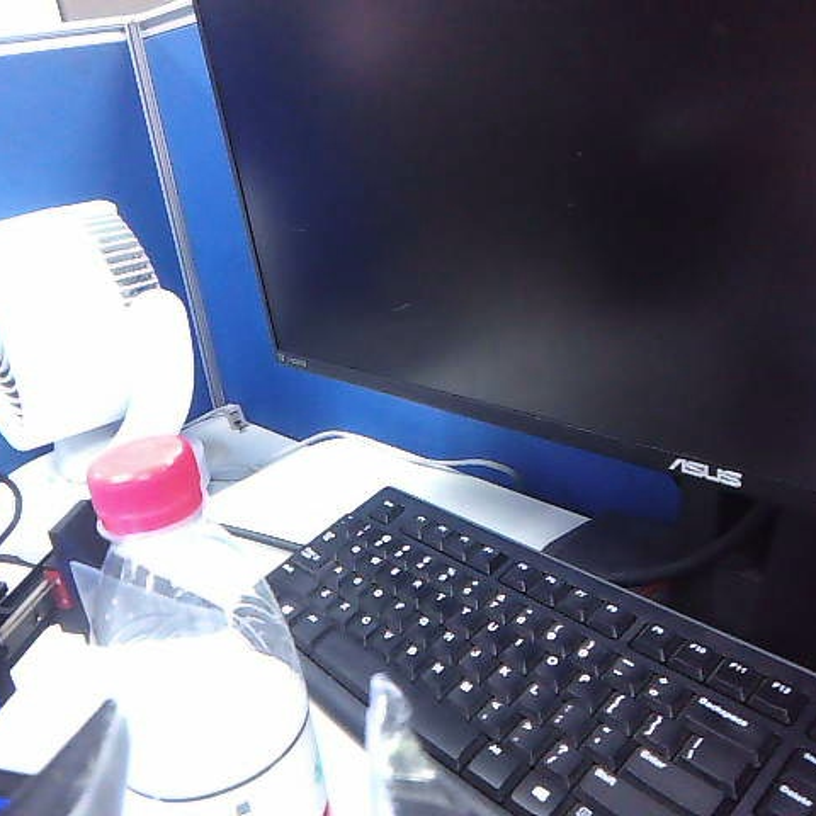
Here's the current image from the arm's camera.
After mirroring the image top-to-bottom, is the red cap at column 145, row 480 on the right or left side?
Left

Could the gripper sweep through the whole right half of the photo and hit the red cap at column 145, row 480?
No

